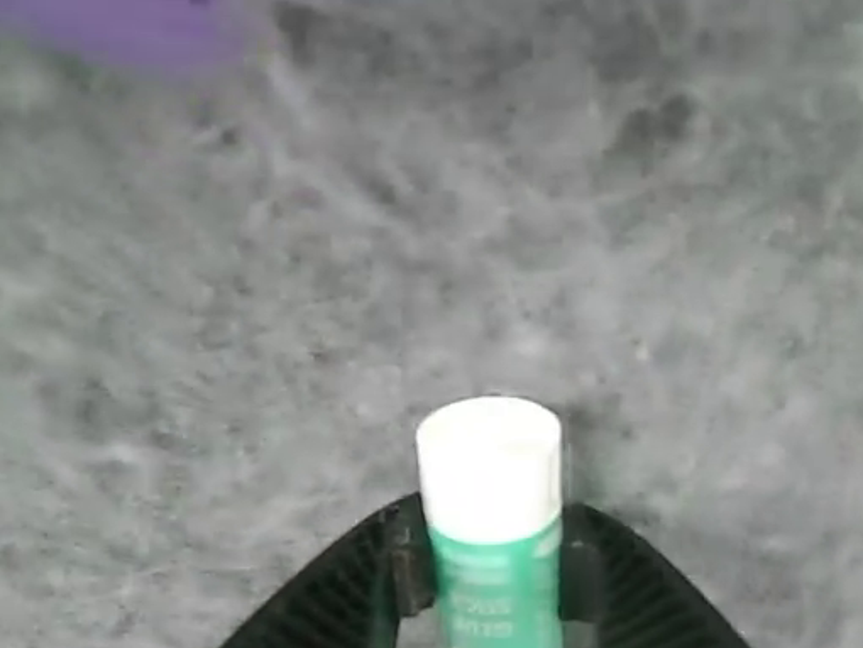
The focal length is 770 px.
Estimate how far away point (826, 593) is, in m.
0.150
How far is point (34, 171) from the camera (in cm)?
11.9
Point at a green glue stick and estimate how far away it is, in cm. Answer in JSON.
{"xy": [486, 449], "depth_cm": 10.8}
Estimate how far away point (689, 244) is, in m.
0.120
